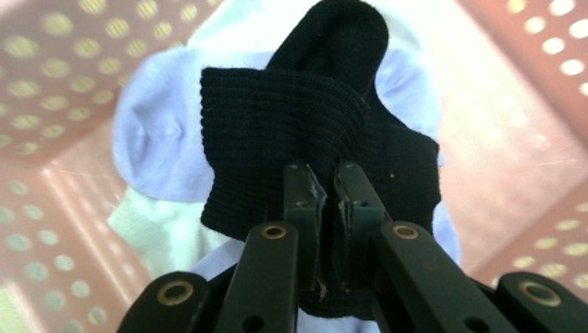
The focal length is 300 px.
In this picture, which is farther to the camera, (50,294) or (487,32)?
(487,32)

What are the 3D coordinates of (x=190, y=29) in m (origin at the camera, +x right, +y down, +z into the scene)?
(-0.052, -0.070, 0.153)

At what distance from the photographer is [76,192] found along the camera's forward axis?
16.8cm

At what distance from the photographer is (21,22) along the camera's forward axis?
0.335 ft

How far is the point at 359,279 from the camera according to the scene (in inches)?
3.07

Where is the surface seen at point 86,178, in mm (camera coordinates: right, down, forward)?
(-116, 7, 168)

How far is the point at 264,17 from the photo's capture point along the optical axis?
16.6cm

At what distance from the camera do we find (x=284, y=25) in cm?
16.7

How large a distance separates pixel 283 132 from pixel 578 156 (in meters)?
0.182

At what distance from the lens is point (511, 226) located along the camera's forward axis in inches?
6.67

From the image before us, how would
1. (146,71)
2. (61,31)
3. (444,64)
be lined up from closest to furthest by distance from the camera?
(61,31) < (146,71) < (444,64)

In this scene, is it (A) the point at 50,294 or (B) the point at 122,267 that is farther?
(B) the point at 122,267

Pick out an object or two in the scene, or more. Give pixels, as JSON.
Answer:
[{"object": "black sock", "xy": [312, 131]}]

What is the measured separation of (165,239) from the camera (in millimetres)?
160

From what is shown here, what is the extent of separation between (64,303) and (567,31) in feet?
0.892

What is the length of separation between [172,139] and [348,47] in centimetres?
10.3

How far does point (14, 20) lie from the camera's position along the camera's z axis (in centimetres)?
10.0

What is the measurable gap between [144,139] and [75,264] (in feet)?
0.233
